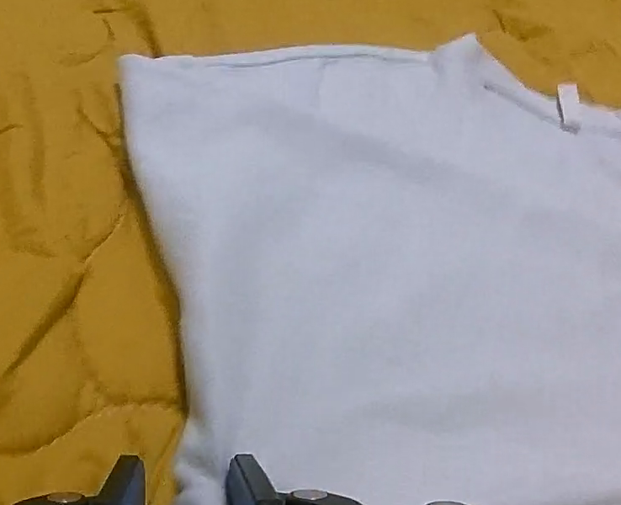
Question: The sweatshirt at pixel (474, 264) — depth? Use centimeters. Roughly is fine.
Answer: approx. 24 cm

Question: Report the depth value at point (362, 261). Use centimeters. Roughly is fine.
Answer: approx. 22 cm

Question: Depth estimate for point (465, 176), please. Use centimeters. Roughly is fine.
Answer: approx. 28 cm

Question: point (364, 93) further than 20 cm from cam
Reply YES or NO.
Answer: YES

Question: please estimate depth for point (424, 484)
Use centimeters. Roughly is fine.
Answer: approx. 16 cm

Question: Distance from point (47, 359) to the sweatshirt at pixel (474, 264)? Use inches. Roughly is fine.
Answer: approx. 6 in

